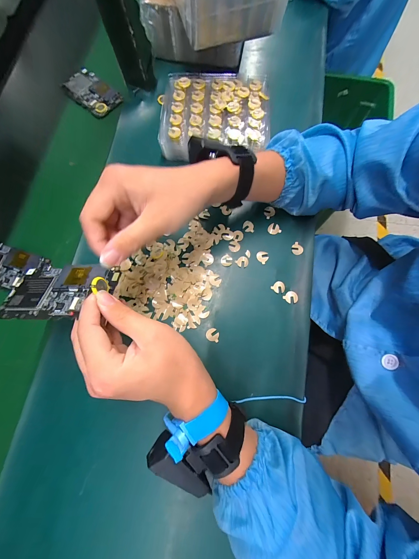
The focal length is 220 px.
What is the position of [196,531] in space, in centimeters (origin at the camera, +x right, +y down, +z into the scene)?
(-1.7, 32.7, 28.4)

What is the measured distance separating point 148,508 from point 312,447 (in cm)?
29.7

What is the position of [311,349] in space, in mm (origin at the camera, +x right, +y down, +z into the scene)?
(216, 149, 468)

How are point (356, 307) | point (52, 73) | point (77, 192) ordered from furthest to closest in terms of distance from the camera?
point (52, 73), point (77, 192), point (356, 307)

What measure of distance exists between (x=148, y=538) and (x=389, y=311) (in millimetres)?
444

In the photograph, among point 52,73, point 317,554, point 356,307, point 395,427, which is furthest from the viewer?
point 52,73

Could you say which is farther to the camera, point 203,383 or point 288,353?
point 288,353

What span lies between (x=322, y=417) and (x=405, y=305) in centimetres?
26.9

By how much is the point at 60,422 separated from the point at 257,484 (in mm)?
263

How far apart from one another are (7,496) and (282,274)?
17.11 inches

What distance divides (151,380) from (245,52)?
59.8 cm

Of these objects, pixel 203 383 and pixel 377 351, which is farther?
pixel 377 351

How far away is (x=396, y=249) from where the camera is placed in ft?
1.396

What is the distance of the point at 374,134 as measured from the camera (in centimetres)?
26.8

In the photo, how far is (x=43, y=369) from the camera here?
0.999 feet

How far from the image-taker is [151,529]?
28.4 cm

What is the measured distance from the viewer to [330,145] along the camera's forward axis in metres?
0.290

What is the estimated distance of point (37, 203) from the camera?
577mm

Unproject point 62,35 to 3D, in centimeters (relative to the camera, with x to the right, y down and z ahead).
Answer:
(-42.1, -69.7, 65.6)

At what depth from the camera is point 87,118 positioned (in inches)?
18.12

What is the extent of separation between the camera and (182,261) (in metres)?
0.340

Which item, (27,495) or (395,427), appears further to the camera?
(27,495)

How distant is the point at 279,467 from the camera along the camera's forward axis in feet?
0.680
